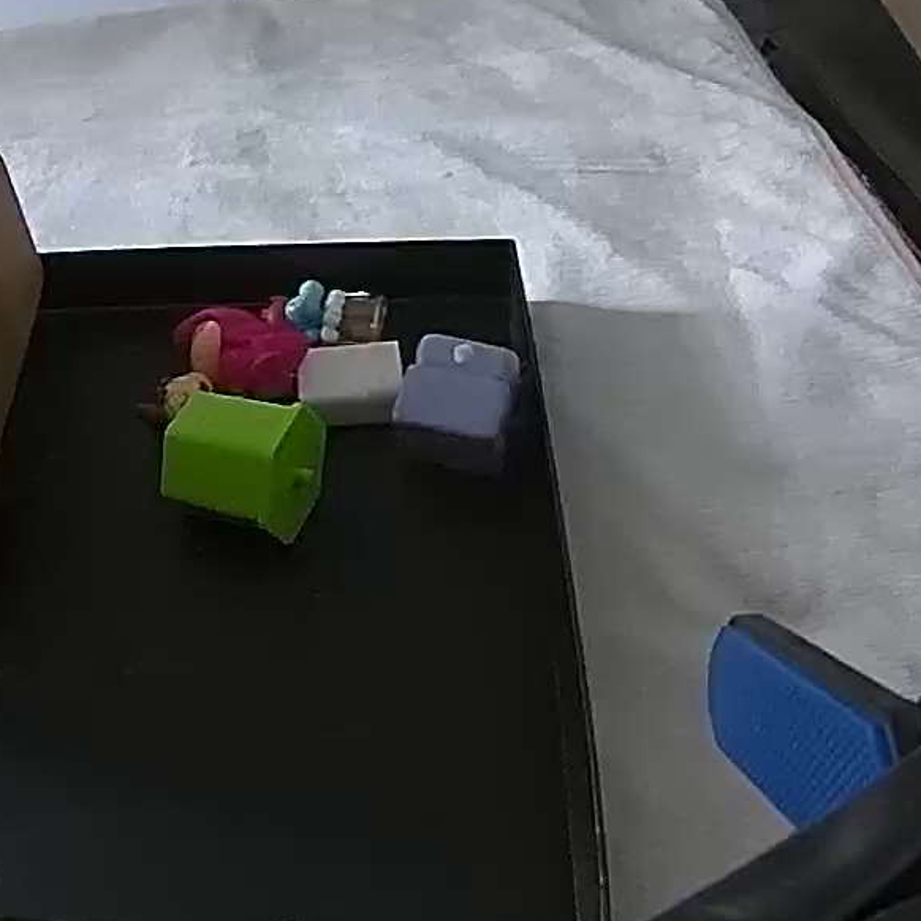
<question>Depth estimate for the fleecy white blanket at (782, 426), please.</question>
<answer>49.1 cm.</answer>
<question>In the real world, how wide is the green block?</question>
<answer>6.3 cm.</answer>
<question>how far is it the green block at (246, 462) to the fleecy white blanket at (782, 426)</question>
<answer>23.6 cm.</answer>
